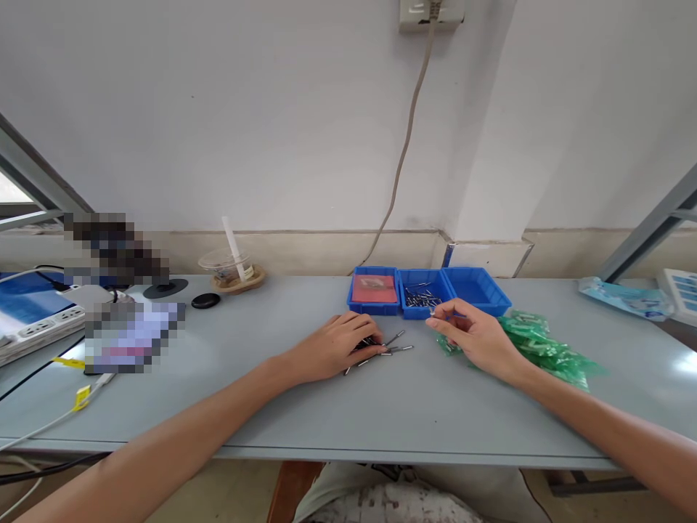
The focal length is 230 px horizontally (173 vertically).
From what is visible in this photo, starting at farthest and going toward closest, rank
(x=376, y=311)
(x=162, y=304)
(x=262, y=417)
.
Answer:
(x=162, y=304)
(x=376, y=311)
(x=262, y=417)

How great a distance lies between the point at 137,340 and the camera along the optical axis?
457 mm

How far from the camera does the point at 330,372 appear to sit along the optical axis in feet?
1.052

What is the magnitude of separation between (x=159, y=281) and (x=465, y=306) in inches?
26.19

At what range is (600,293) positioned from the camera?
1.388 feet

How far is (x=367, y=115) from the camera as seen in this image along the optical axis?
0.415 metres

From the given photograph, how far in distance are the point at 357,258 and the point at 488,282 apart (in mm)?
338

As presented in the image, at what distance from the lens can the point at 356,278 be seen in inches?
19.38

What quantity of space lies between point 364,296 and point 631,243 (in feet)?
1.866

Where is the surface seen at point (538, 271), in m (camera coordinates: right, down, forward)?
(0.542, 0.039, 0.598)

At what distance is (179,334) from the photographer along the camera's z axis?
20.09 inches

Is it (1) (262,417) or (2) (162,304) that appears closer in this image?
(1) (262,417)

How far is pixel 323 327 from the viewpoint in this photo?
0.370m

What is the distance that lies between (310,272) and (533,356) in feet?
1.892

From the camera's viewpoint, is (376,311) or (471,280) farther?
(471,280)

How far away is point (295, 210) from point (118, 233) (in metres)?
0.352

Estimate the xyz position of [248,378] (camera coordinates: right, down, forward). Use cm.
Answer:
(-12.3, 19.4, 30.5)

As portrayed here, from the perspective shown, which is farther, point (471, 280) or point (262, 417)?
point (471, 280)

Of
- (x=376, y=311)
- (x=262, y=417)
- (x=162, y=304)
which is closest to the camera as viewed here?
(x=262, y=417)

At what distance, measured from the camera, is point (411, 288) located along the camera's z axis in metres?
0.504

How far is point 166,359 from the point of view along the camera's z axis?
19.08 inches

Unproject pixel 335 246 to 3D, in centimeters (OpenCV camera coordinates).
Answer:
(-3.2, -5.3, 63.0)

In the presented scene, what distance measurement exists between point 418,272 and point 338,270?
0.867 ft
